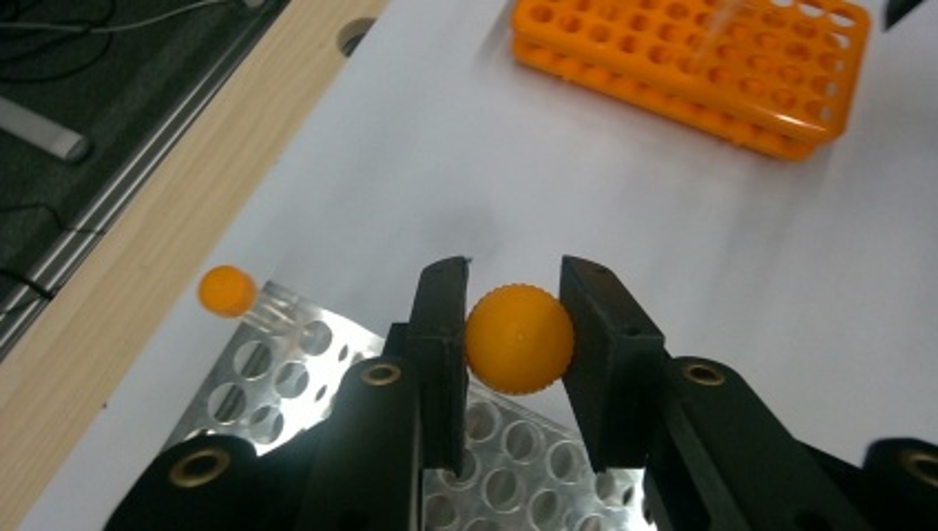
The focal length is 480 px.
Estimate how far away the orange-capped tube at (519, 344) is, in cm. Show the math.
True size: about 2.0 cm
Edge pixels: (519, 284), (519, 394)
Apparent size = 394 - 284 = 110 px
Depth = focal length * true size / apparent size = 480 * 2.0 / 110 = 8.7 cm
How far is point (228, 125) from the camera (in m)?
0.401
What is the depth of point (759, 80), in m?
0.331
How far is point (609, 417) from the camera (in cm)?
7.6
